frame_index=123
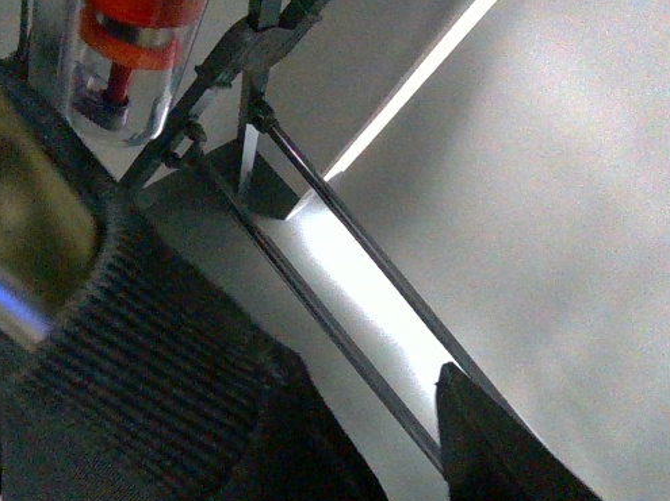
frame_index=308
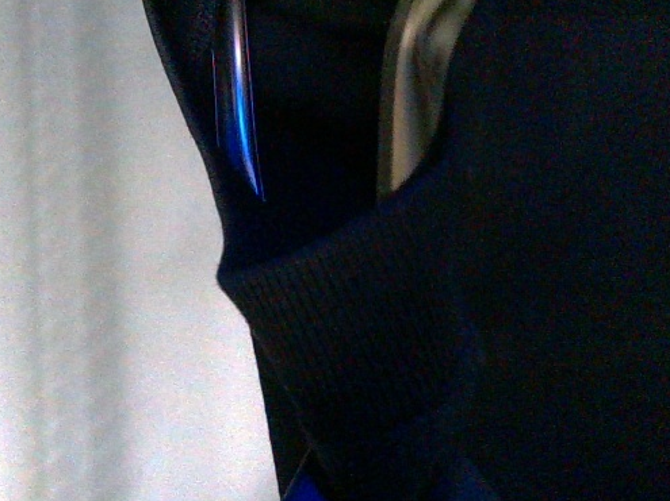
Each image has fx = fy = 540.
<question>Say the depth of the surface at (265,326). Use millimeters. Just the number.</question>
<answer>65</answer>
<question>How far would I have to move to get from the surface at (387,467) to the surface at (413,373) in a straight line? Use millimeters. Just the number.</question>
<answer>12</answer>
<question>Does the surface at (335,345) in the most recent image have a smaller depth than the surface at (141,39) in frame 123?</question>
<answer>yes</answer>
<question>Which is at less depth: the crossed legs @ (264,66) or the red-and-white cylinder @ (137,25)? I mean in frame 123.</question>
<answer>red-and-white cylinder</answer>
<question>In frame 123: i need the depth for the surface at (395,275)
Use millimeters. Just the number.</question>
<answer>948</answer>
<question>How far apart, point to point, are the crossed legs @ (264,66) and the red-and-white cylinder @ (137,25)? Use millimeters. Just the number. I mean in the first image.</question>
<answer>471</answer>
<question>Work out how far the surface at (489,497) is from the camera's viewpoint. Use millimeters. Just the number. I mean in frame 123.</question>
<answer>77</answer>
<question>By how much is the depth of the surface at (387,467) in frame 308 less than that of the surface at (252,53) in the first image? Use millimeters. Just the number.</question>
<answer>693</answer>
